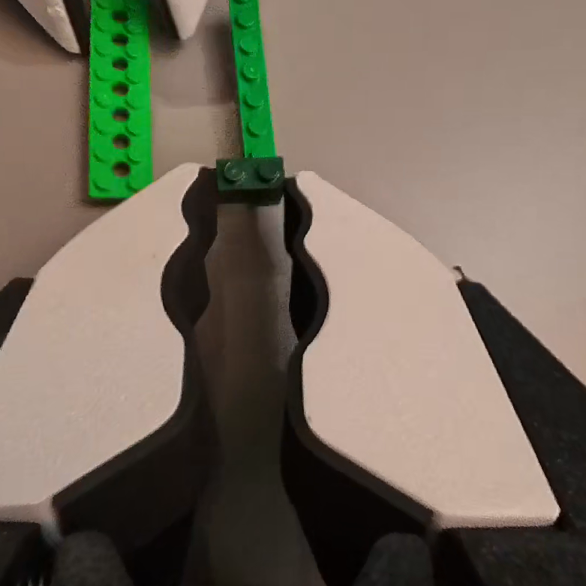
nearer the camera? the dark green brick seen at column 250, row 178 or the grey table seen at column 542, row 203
The dark green brick is closer.
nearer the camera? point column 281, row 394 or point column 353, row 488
Point column 353, row 488 is closer.
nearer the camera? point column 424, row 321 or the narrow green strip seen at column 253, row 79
Point column 424, row 321 is closer.
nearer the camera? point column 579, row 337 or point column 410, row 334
Point column 410, row 334 is closer.
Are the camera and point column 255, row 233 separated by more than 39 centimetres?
No
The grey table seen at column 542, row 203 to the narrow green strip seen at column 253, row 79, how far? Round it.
Around 9 centimetres.
